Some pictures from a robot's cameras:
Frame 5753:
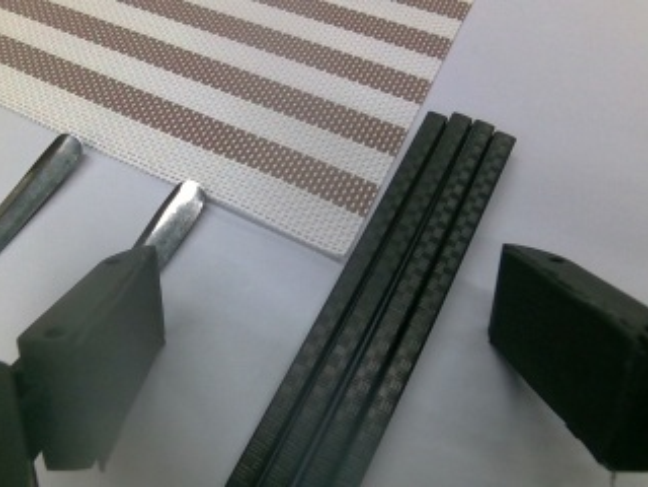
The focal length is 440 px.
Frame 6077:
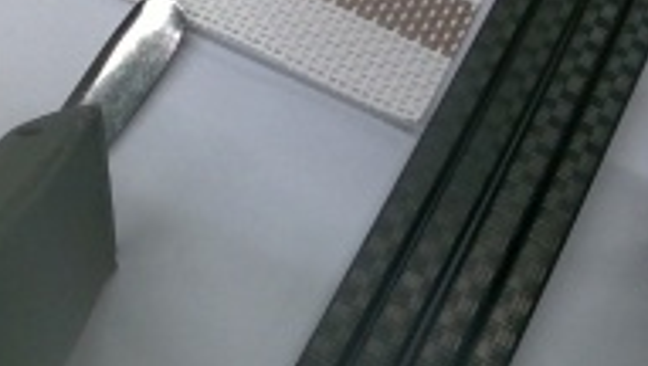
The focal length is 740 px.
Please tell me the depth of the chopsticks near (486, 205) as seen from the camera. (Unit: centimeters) 10.1 cm
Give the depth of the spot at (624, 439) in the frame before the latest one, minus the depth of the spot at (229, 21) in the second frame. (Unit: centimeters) -5.3 cm
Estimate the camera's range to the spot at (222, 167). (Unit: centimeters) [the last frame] 10.8 cm
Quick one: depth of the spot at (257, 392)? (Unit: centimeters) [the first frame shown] 9.5 cm
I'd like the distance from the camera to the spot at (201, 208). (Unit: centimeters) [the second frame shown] 10.6 cm
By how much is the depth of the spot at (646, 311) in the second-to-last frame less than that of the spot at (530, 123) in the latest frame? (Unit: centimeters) 3.8 cm
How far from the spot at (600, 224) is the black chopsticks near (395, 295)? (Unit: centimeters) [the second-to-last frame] 6.1 cm
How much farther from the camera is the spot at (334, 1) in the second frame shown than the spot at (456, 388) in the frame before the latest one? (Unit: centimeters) 2.1 cm
